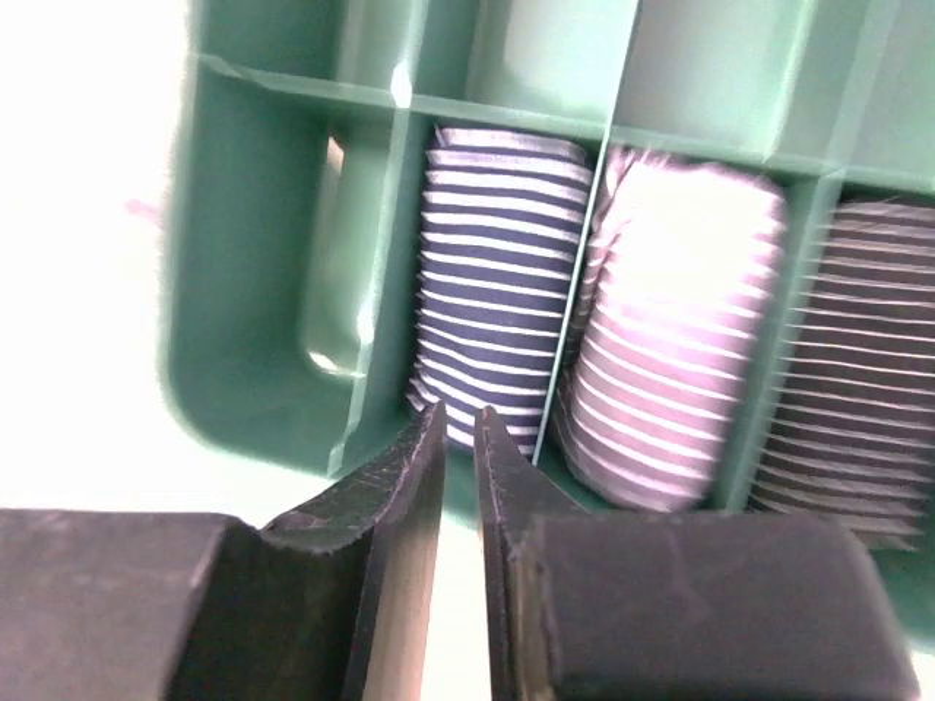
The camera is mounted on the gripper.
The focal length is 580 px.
Robot, how far are your fingertips from the green divided tray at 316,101? (Unit: millimetres)
Answer: 115 mm
Robot, how far are your fingertips from the dark striped roll at 504,208? (Unit: millimetres)
Answer: 68 mm
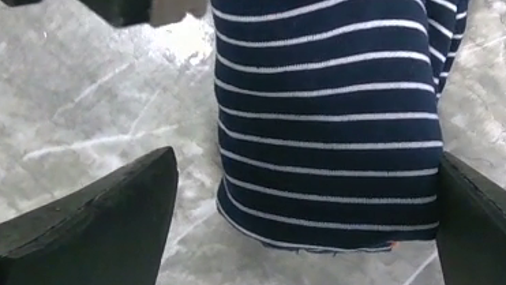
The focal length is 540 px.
Robot, how far are your fingertips from the small navy pinstriped fabric underwear? (Unit: millimetres)
Answer: 38 mm
